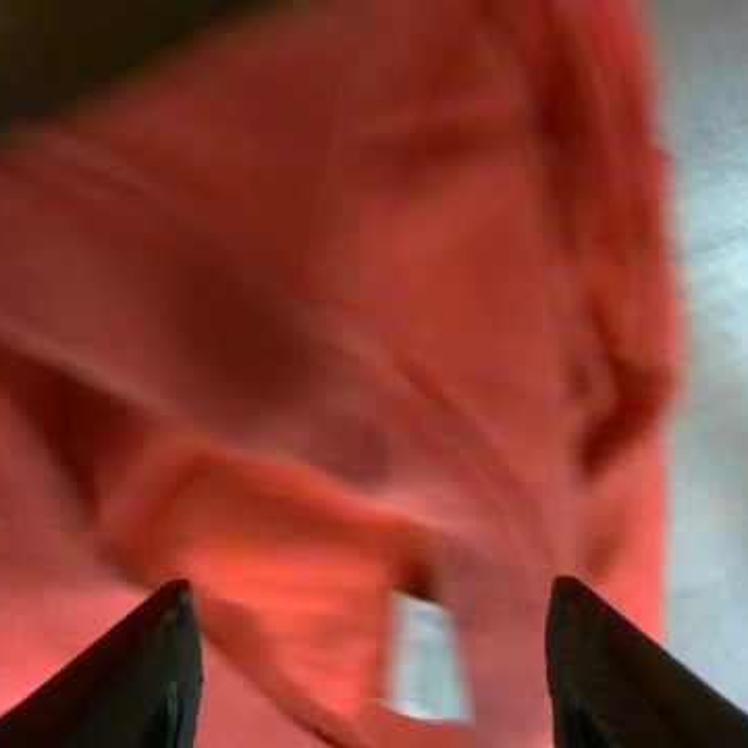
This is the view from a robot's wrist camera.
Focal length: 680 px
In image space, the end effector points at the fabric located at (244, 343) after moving up.
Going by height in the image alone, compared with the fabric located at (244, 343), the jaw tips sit lower.
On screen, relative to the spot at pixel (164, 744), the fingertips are higher.
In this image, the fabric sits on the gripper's left.
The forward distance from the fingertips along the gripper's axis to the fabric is 4 cm.
